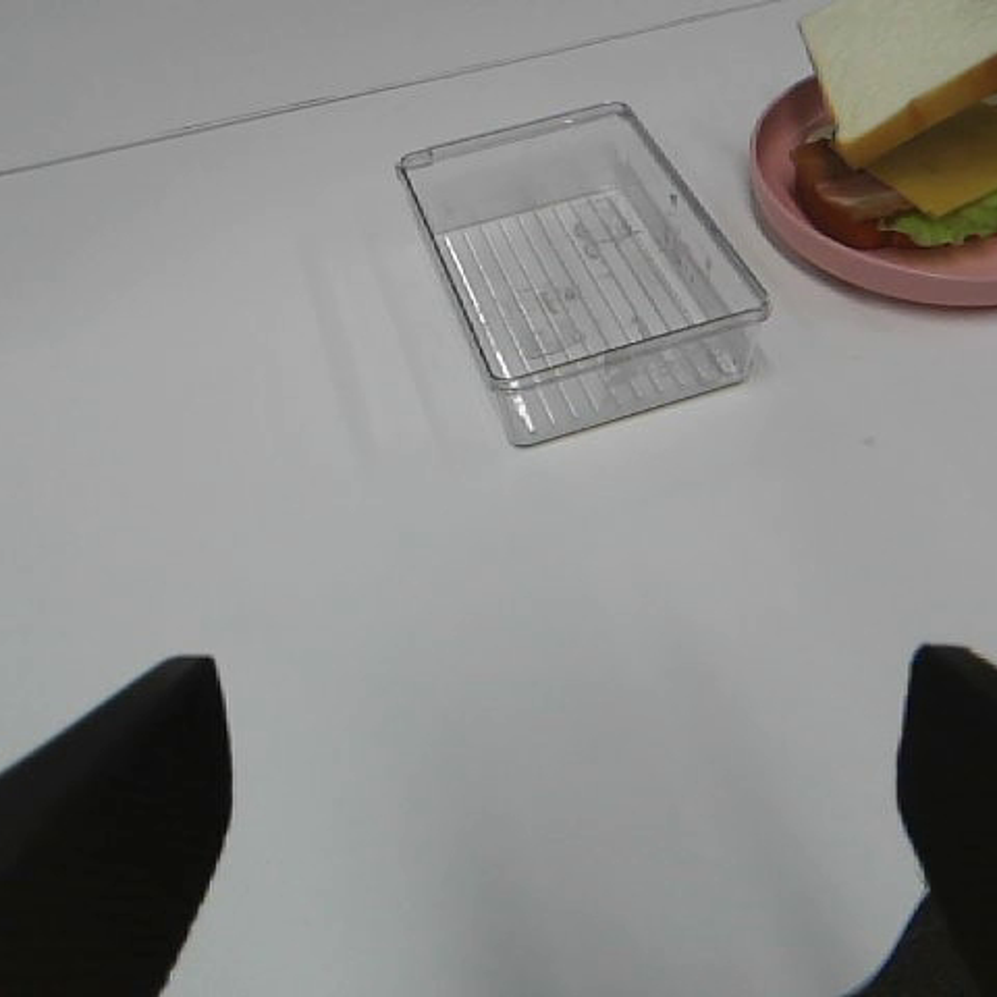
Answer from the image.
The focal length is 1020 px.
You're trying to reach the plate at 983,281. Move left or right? right
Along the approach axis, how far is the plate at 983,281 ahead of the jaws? 15.3 inches
